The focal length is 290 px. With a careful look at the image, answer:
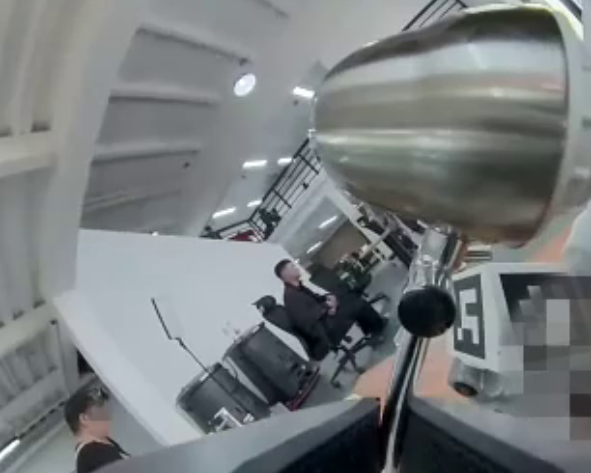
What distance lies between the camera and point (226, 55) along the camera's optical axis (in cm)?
691.6

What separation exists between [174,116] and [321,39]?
13.784ft

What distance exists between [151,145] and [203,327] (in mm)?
5743

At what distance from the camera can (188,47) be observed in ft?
19.689

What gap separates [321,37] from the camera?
6.802 metres

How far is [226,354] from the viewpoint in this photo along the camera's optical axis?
12.212 feet

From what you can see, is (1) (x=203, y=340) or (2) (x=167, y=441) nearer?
(2) (x=167, y=441)

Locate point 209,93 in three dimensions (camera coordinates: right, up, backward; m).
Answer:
(-2.426, 3.772, -7.678)

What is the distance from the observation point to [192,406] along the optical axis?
2856 mm

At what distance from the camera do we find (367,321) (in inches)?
121.27

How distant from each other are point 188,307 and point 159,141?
5.513 meters

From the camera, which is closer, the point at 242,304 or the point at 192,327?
the point at 192,327

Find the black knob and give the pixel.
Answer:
[429,309]

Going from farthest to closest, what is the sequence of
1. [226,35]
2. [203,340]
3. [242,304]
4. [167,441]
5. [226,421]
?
[226,35] > [242,304] > [203,340] > [167,441] > [226,421]

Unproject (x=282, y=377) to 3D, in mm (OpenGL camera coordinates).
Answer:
(-234, -1855, -3715)

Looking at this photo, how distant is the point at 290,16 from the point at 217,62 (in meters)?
2.216

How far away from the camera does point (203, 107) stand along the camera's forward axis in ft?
25.972

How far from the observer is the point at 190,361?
3.417 metres
